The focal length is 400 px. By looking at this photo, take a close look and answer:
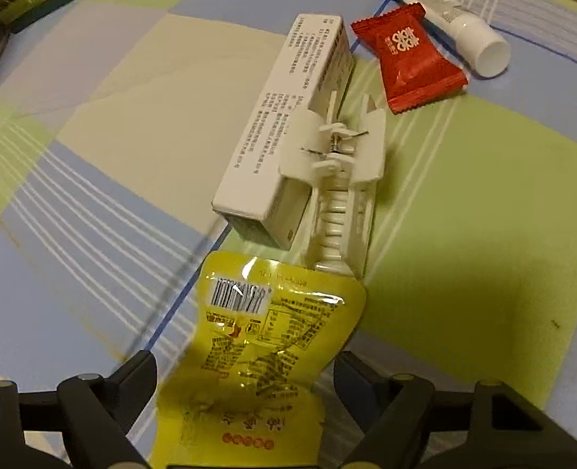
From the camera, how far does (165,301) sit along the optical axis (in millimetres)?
190

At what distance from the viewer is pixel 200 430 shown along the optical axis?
0.465ft

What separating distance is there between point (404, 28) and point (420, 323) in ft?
0.523

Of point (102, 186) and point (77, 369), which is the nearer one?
point (77, 369)

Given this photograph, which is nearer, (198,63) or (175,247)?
(175,247)

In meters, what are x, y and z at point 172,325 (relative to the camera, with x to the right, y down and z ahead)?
(-0.056, 0.044, 0.184)

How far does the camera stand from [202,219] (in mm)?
204

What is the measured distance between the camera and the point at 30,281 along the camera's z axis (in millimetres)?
212

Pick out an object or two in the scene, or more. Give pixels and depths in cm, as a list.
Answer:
- yellow snack packet (256,350): 16.0 cm
- long white box (293,120): 16.4 cm
- white tube (443,13): 20.7 cm
- red candy packet (408,56): 19.7 cm
- white clip (341,174): 15.9 cm

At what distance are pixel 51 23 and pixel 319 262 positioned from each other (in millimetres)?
430

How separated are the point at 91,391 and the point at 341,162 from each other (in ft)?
0.388

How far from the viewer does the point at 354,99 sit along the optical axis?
21.8cm

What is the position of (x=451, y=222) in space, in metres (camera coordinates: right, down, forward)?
(0.077, -0.006, 0.177)

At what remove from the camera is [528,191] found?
0.174m

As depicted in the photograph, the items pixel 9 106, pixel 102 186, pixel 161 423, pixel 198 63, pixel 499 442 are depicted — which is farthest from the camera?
pixel 9 106

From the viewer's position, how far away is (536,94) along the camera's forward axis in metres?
0.196

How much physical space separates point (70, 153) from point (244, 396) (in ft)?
0.689

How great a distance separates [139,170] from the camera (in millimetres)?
228
